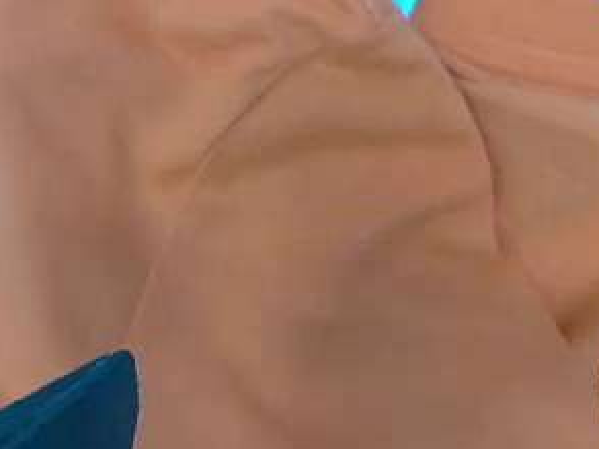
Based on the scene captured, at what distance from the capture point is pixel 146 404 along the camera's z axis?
226 mm

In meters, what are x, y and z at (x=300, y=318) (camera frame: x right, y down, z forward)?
(0.001, 0.026, 0.220)

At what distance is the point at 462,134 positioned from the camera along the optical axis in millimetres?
205

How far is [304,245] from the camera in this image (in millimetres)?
218

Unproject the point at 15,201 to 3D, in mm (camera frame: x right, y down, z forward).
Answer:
(-75, -6, 223)

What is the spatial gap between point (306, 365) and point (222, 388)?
0.024m

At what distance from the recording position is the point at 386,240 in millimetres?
215

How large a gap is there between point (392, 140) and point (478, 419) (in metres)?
0.081

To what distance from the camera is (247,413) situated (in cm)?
22.4

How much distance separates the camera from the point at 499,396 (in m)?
0.218

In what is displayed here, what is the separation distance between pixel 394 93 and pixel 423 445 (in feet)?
0.318

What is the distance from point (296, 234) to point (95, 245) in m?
0.054

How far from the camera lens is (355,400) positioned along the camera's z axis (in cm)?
22.1

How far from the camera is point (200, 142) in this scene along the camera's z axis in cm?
21.6

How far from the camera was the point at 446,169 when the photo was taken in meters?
0.209

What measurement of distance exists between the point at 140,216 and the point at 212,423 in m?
0.060

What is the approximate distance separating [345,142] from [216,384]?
0.247 feet

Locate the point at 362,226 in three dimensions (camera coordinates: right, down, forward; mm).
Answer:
(17, 1, 215)
